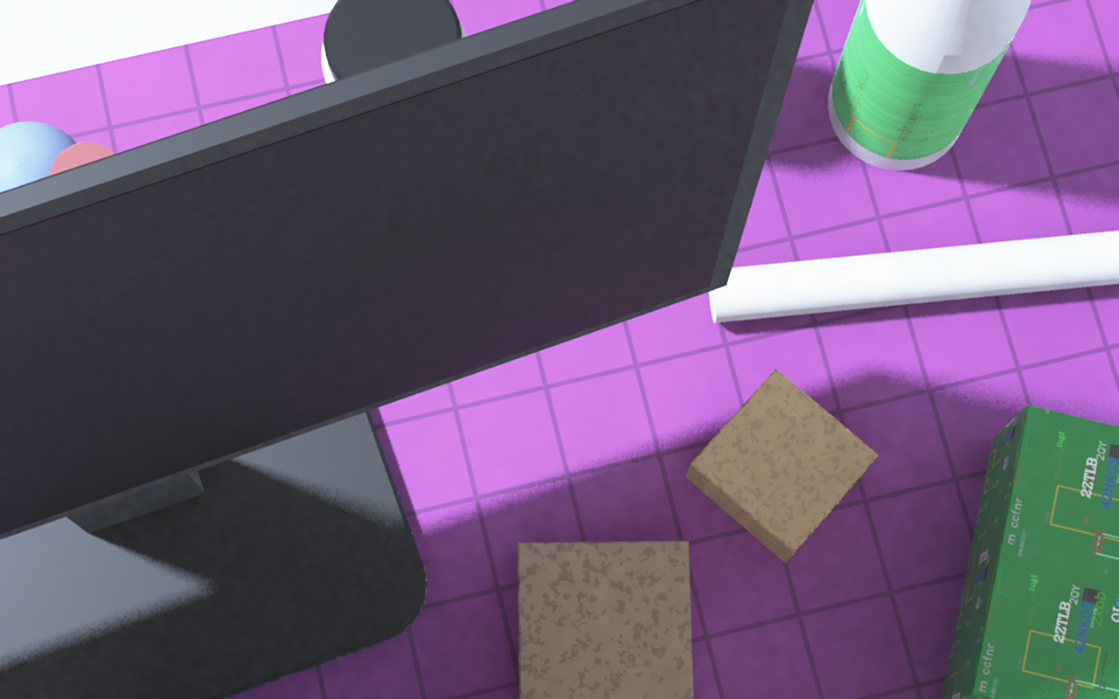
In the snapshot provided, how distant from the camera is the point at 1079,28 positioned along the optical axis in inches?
40.07

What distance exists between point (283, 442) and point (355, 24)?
0.201 metres

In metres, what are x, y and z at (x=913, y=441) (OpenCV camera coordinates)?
(0.164, 0.043, 0.966)

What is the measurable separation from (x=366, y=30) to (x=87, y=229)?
0.323 metres

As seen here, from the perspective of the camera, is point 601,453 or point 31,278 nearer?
point 31,278

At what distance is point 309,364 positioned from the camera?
0.771m

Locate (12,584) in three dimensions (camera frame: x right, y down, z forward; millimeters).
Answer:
(-245, 106, 937)

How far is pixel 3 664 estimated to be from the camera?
3.045ft

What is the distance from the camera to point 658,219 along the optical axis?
0.753 meters

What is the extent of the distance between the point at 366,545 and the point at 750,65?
1.264 feet

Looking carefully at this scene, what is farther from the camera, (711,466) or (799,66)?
(799,66)

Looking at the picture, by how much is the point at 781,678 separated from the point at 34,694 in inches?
13.08

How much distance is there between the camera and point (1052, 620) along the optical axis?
87.4 cm

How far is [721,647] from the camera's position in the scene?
3.091ft

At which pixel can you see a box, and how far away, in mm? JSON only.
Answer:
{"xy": [781, 465], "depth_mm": 930}

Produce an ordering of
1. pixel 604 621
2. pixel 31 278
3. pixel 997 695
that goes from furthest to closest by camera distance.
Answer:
pixel 604 621 > pixel 997 695 > pixel 31 278

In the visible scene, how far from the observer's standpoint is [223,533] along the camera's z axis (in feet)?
3.095

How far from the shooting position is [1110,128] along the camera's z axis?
3.297 ft
